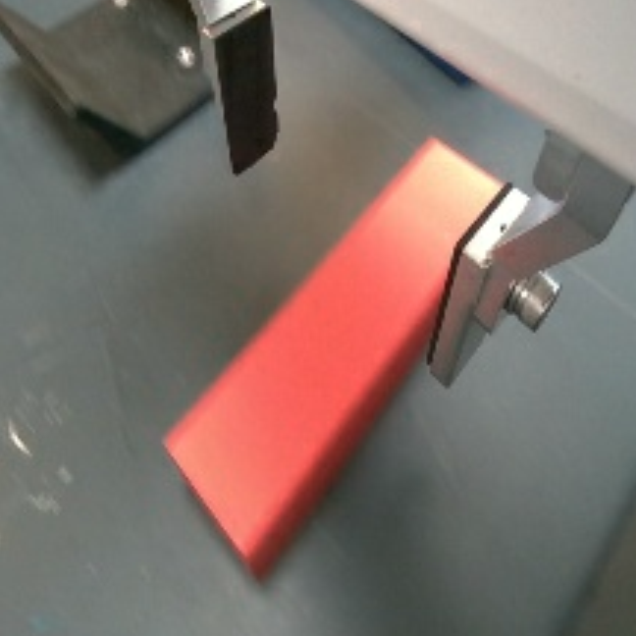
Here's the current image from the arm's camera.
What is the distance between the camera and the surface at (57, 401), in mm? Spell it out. one hundred eighty-five millimetres
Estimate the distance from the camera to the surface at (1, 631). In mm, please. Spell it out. one hundred forty-eight millimetres
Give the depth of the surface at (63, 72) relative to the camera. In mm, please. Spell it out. two hundred forty-one millimetres
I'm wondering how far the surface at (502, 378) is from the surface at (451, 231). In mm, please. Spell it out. forty-eight millimetres
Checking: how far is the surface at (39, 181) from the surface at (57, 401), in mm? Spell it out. one hundred nine millimetres
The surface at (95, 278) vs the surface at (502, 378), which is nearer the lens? the surface at (502, 378)
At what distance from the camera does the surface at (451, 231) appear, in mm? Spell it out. one hundred eighty-three millimetres
